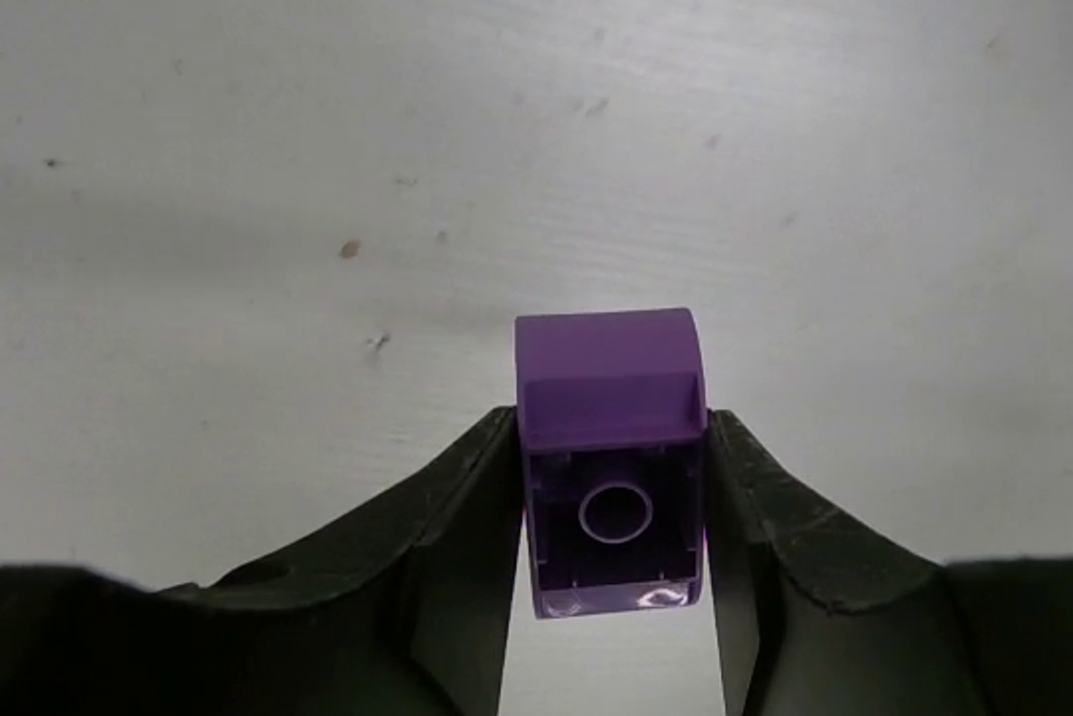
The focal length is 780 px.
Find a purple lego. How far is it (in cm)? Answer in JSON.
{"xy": [611, 390], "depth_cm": 13.1}
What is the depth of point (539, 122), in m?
0.215
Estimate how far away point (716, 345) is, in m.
0.246
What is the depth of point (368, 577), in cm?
7.1
